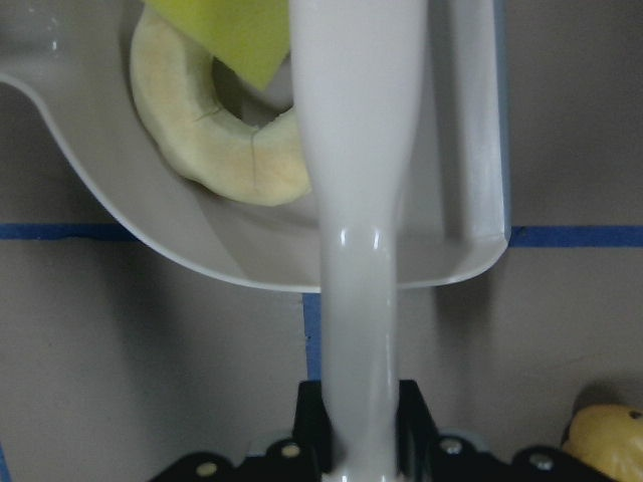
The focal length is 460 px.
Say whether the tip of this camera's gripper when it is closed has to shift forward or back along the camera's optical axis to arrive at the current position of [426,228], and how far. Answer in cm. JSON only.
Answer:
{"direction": "forward", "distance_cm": 5.6}

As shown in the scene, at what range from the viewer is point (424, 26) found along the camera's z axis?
131 millimetres

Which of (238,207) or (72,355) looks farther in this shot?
(72,355)

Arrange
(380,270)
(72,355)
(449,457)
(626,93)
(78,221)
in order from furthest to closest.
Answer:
(72,355), (78,221), (626,93), (380,270), (449,457)

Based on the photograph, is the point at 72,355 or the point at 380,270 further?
the point at 72,355

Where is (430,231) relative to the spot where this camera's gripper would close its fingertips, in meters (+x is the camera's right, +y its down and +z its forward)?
(0.037, -0.063, 0.056)

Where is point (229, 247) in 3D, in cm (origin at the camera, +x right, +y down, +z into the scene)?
(-4.0, 0.4, 19.0)

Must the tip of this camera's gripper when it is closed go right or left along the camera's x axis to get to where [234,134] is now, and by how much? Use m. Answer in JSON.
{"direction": "left", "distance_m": 0.048}

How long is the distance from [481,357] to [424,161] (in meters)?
0.105

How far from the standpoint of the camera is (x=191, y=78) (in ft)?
0.590

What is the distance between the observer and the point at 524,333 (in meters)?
0.226

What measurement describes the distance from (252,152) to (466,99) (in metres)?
0.092

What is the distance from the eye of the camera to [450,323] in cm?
23.2

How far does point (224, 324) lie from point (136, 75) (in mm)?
137

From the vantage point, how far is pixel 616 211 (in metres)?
0.202

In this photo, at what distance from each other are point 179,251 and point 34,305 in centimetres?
17.1

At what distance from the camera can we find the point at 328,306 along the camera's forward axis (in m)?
0.135

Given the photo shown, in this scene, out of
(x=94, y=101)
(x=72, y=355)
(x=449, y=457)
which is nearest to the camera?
(x=449, y=457)

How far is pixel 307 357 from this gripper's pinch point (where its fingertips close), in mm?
97

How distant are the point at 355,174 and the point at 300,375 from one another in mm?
163

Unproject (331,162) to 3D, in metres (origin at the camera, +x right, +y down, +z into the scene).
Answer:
(0.001, -0.021, 0.129)

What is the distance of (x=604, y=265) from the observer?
210mm

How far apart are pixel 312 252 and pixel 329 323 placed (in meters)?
0.068

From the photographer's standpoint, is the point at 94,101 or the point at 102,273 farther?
the point at 102,273

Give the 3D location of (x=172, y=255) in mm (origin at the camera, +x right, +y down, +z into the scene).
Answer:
(-55, 6, 165)

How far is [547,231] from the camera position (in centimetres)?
21.0

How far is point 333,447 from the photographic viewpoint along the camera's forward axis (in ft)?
0.437
